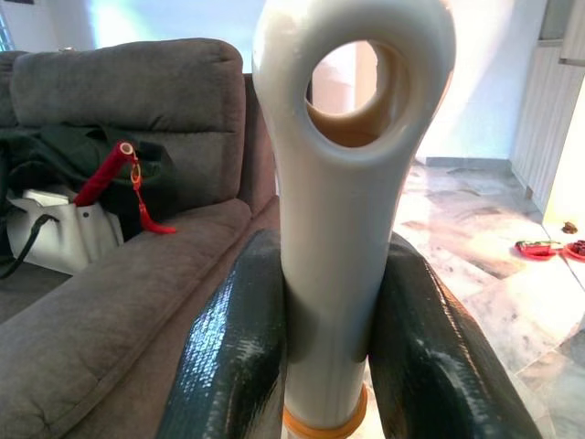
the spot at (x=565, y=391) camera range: 104 cm
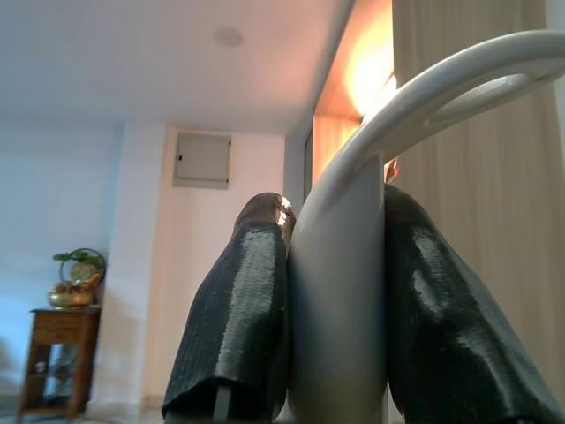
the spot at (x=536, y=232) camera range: 89 cm
